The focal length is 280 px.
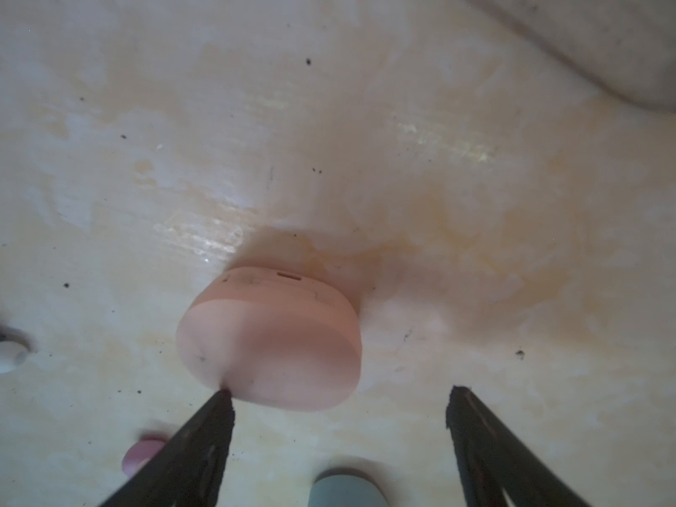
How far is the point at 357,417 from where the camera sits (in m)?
0.137

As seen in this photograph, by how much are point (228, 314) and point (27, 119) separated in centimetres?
8.6

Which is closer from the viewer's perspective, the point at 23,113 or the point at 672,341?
the point at 23,113

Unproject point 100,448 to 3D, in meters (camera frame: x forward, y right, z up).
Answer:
(0.158, -0.130, -0.099)

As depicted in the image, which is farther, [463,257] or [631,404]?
[631,404]

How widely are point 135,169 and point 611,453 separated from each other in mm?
234

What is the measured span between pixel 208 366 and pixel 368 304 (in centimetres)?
5.8

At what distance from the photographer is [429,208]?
0.093 m

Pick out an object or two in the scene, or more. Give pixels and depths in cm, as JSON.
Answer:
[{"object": "smooth matt plastic pink case", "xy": [273, 346], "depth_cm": 8.7}]

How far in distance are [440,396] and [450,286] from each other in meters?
0.054

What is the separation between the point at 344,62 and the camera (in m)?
0.077

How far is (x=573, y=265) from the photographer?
0.099 m

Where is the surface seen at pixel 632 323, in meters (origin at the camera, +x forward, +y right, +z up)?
(0.108, 0.112, -0.025)

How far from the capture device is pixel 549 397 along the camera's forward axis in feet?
0.412

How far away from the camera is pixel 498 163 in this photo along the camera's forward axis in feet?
0.282

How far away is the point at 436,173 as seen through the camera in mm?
88

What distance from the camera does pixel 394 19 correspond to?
0.238 feet

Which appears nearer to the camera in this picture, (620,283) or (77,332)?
(620,283)
